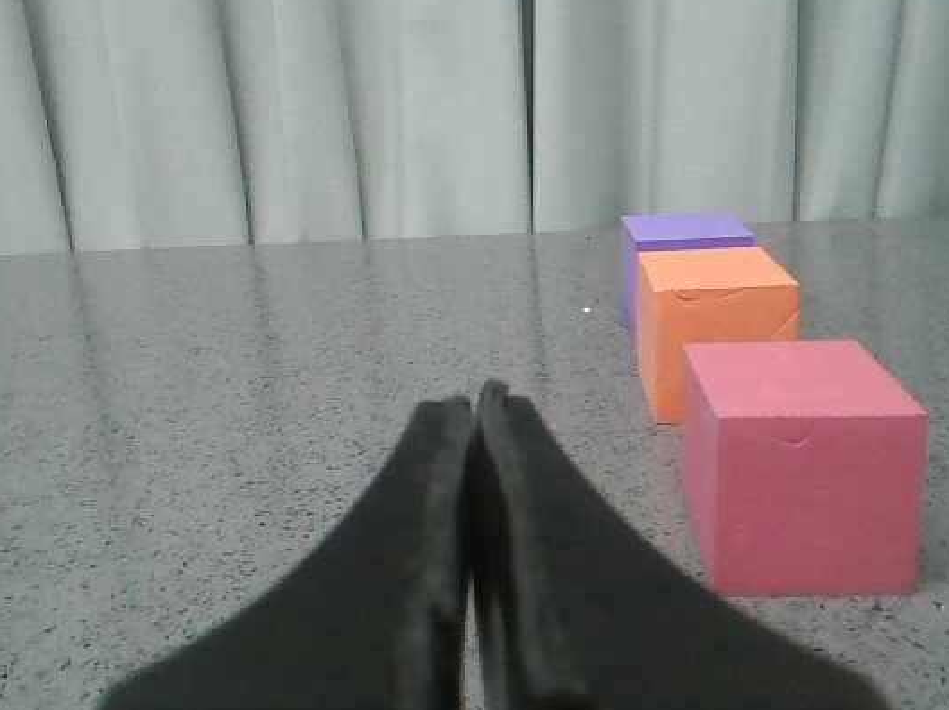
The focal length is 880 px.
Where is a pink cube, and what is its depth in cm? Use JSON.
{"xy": [806, 440], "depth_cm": 25.9}
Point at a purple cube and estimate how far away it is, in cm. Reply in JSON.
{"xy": [691, 230], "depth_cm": 47.5}
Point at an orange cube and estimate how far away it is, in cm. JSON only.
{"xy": [727, 293], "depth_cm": 37.2}
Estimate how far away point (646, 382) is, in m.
0.41
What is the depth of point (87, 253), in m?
0.77
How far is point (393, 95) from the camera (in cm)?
72.3
